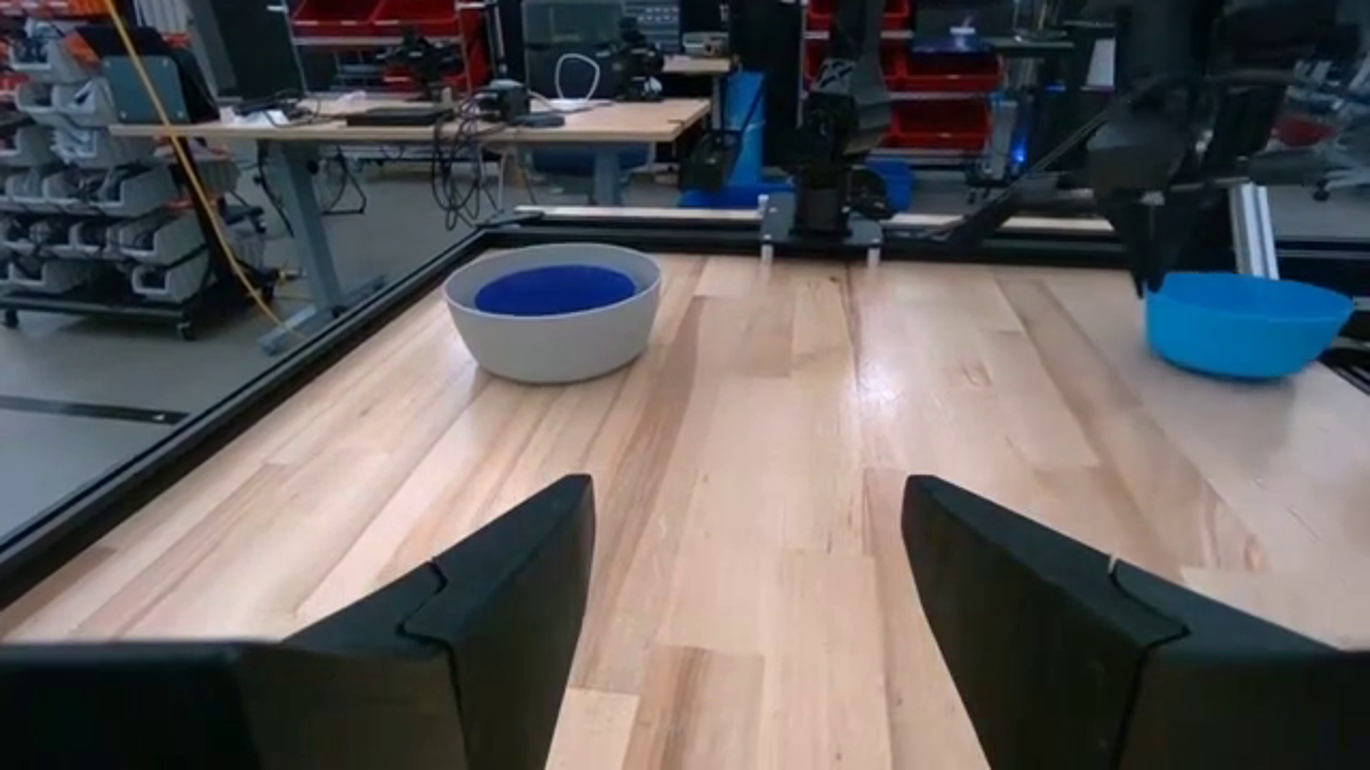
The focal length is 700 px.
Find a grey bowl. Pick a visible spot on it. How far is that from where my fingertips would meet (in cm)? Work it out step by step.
Where the fingertips would meet: at (755, 512), depth ≈ 11.0 cm
Grey bowl: at (553, 339), depth ≈ 47.0 cm
Forward = object depth - fingertip depth = 47.0 - 11.0 = 36.0 cm
Right of the fingertips ≈ -10.3 cm
Down from the fingertips ≈ -5.5 cm
Straight-line distance = √(forward² + right² + down²) = √(36.0² + (-10.3)² + (-5.5)²) = 37.8 cm
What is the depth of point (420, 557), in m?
0.345
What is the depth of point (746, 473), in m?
0.400
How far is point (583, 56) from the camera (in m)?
2.632
